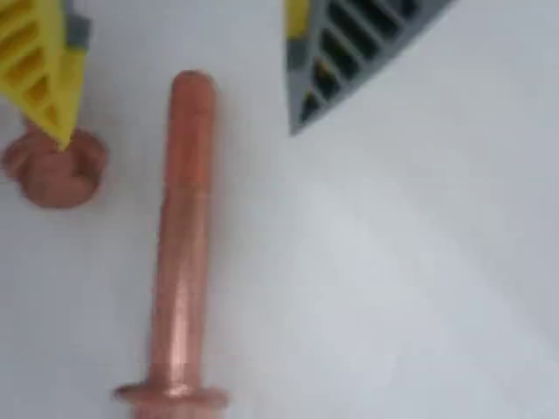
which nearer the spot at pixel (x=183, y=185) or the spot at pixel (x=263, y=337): The spot at pixel (x=183, y=185).
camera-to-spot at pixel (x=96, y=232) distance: 16cm.
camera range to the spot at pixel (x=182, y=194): 14cm.
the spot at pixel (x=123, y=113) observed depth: 15cm.
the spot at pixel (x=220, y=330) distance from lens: 17cm.
